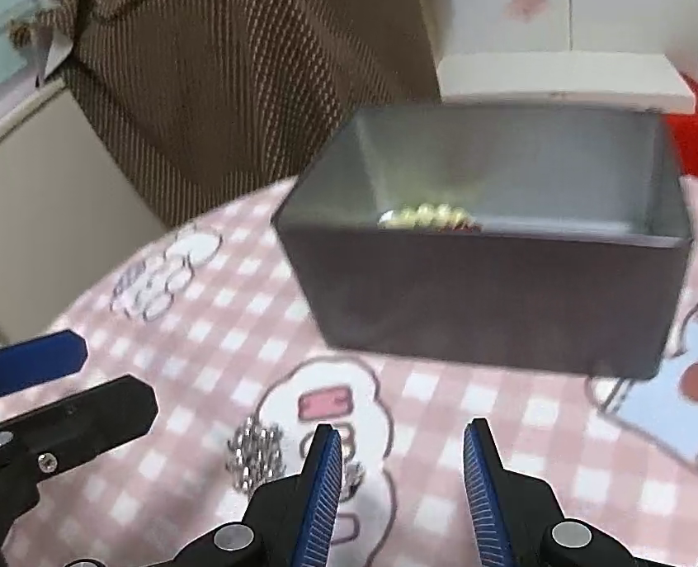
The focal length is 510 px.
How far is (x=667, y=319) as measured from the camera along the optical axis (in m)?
0.147

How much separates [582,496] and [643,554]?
3.0 cm

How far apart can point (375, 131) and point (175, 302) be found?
0.481 ft

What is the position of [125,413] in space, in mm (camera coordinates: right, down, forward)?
(-65, 36, 134)

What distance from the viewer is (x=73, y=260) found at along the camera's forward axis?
839mm

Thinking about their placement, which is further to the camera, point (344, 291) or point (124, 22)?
point (124, 22)

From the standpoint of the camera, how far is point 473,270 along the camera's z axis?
16.3 cm

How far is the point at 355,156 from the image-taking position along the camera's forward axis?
0.790 feet

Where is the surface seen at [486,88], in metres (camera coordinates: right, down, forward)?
(0.318, -0.470, 1.128)

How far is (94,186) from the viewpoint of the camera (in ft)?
2.896

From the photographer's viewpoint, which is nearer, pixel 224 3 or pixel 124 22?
pixel 224 3

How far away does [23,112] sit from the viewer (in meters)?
0.718

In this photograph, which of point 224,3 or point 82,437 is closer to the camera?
point 82,437

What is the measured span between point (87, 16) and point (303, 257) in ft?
2.822

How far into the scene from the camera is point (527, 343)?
0.587 feet

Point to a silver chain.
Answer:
(258,460)

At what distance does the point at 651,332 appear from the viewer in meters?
0.153

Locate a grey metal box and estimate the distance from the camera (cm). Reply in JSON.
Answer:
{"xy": [489, 258], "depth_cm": 15.7}

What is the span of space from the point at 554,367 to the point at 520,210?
0.096m
